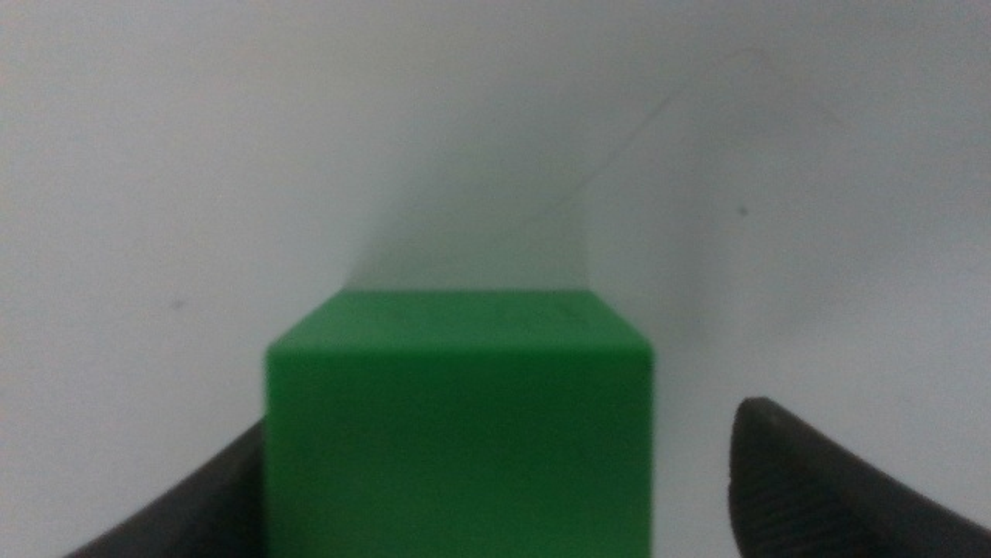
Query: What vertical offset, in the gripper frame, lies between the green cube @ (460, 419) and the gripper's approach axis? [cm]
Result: 1.8 up
